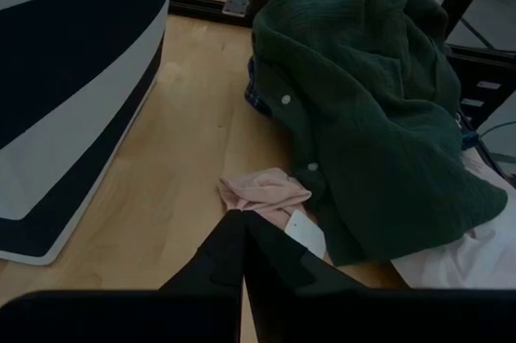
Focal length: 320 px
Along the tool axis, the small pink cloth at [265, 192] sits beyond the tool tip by 20.1 centimeters.
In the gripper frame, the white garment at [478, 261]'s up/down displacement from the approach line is 8.7 centimeters down.
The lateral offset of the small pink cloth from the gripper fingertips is 4.1 centimeters to the right.
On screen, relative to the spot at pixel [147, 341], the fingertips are higher.
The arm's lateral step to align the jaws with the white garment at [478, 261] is 18.5 centimeters to the right.
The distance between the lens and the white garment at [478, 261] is 23.2 centimeters.
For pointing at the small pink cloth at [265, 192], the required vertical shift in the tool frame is down.
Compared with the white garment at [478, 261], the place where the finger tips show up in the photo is higher.
